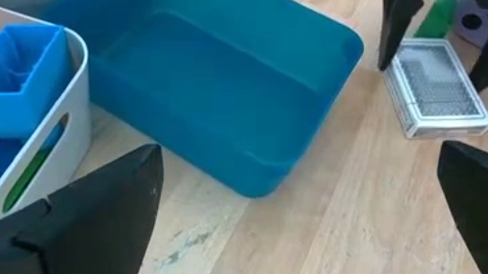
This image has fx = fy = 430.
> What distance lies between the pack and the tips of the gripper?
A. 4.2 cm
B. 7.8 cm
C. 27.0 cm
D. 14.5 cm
C. 27.0 cm
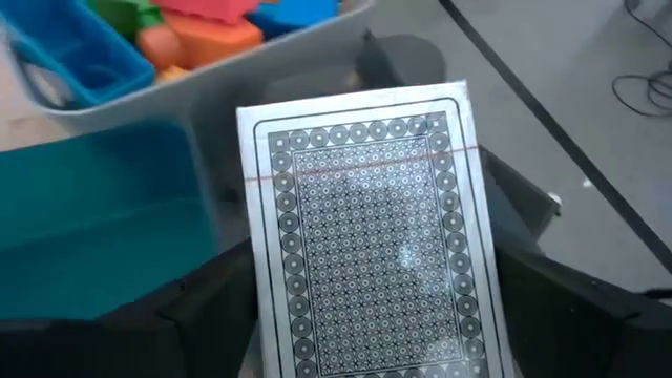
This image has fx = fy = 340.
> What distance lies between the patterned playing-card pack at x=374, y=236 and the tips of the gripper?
1.8 cm
